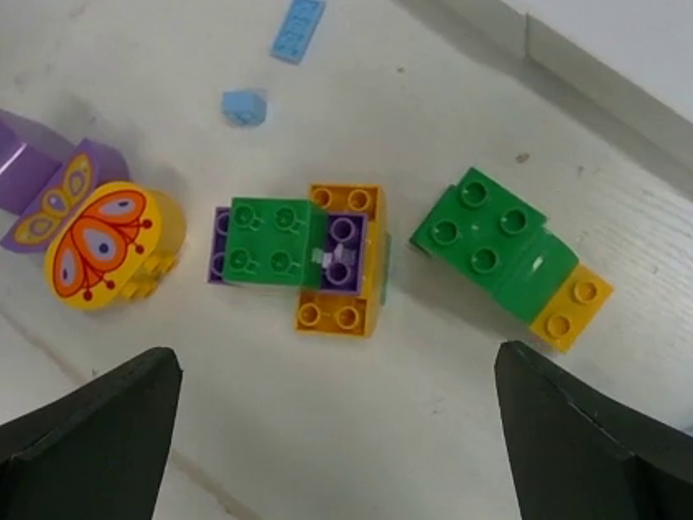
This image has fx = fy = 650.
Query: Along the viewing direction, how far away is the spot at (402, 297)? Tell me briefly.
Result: In camera coordinates, the spot at (402, 297) has a depth of 287 millimetres.
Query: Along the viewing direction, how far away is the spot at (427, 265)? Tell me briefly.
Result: In camera coordinates, the spot at (427, 265) has a depth of 286 millimetres.
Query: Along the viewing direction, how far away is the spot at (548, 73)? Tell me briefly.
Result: In camera coordinates, the spot at (548, 73) has a depth of 284 millimetres.
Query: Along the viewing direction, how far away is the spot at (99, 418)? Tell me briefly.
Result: In camera coordinates, the spot at (99, 418) has a depth of 106 millimetres.
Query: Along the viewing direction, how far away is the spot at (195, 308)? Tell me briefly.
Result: In camera coordinates, the spot at (195, 308) has a depth of 311 millimetres.
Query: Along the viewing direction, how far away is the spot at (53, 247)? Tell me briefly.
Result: In camera coordinates, the spot at (53, 247) has a depth of 292 millimetres.
